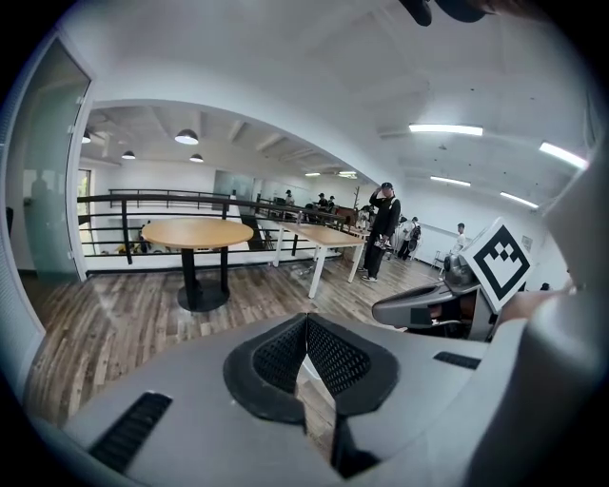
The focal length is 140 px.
In terms of depth, which comes first from the camera: the spot at pixel (402, 176) or the spot at pixel (419, 149)?
the spot at pixel (419, 149)
Compute the depth of the spot at pixel (206, 152) in camera coordinates.
roughly 4.83 meters
Given the spot at pixel (283, 281) and the spot at pixel (280, 143), return the one closer to the camera.
the spot at pixel (283, 281)
